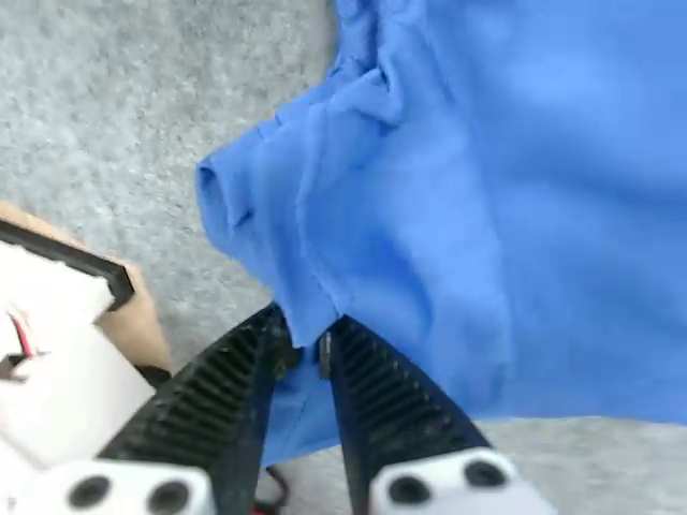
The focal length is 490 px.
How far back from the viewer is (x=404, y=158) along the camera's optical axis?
134mm

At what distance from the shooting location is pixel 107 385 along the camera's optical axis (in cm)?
17.8

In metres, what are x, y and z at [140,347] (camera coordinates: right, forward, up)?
(-0.083, 0.205, -0.040)

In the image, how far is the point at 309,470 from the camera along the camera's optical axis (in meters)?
0.23

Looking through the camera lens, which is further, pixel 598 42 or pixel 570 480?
pixel 570 480

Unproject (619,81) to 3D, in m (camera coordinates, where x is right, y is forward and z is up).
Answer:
(0.070, 0.121, 0.042)

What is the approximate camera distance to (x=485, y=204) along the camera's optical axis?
0.14 meters

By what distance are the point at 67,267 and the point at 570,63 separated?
0.17 metres

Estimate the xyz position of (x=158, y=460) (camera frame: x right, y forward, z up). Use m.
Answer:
(-0.029, 0.079, -0.034)

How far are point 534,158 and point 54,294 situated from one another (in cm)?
16.7

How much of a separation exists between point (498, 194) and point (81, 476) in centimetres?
11.8

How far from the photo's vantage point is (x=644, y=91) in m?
0.12

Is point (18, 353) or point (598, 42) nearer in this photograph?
point (598, 42)

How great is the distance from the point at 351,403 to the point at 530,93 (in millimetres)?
88

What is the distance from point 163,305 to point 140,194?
0.05 m

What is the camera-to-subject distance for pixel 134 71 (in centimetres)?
14.3

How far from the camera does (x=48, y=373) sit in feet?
0.55

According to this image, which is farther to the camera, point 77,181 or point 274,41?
point 77,181

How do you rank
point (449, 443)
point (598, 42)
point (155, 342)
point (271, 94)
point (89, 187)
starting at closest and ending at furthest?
point (449, 443) → point (598, 42) → point (271, 94) → point (89, 187) → point (155, 342)

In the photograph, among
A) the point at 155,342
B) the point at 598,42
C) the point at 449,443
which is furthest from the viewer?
the point at 155,342

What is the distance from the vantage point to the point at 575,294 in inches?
5.89

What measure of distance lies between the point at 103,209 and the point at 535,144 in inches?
5.49

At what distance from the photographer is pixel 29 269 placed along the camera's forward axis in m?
0.18
